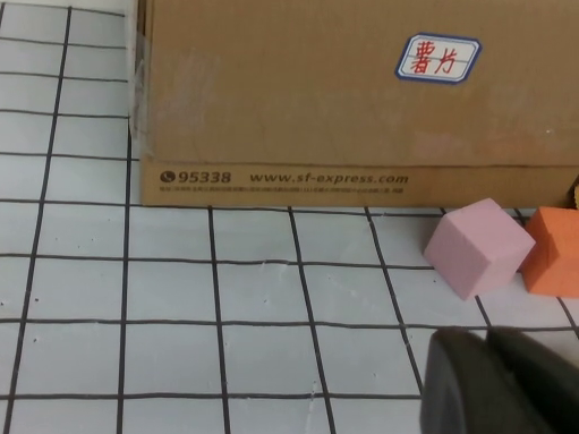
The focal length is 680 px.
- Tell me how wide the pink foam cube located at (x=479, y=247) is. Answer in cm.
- 5.2 cm
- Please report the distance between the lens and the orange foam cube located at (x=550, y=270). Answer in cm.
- 37.7 cm
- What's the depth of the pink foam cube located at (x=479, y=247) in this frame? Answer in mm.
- 362 mm
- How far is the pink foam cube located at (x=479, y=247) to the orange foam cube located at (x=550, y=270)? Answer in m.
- 0.048 m
